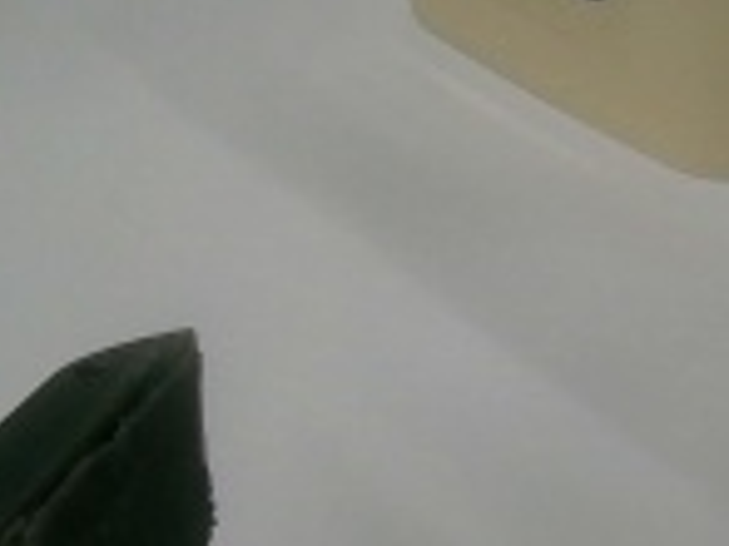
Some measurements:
Input: distance from camera to the spot at pixel <602, 464>? Roughly is fine.
Output: About 21 cm.
Input: What is the depth separation between the spot at pixel <686, 538> and the spot at pixel <290, 464>, the farther of the two? Roughly is fine.
Output: About 3 cm.
Input: Camera-to-spot at pixel <657, 340> range? Roughly is fine.
Output: About 23 cm.
Input: What's the camera depth reading for the spot at pixel <2, 275>? Roughly is fine.
Output: About 28 cm.
